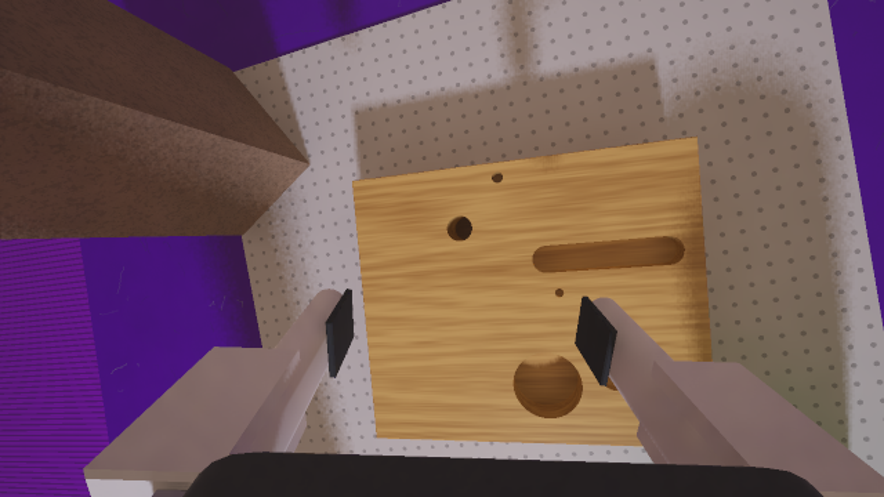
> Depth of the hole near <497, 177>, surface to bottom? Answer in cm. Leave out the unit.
0.7
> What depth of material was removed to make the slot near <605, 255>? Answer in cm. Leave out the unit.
1.0
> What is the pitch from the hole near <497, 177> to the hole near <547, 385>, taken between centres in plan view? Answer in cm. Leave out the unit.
11.6
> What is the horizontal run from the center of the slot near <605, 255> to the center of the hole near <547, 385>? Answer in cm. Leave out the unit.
7.7
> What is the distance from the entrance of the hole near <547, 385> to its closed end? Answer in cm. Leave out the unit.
1.6
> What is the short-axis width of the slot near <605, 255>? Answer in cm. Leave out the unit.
1.5
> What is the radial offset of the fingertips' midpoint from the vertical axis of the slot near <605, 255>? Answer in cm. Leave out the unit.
6.7
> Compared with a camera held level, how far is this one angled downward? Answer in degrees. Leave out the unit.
78
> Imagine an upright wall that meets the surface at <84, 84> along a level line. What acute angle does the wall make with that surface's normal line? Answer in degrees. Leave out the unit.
90
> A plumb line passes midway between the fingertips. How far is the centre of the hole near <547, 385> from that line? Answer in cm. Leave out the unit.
6.2
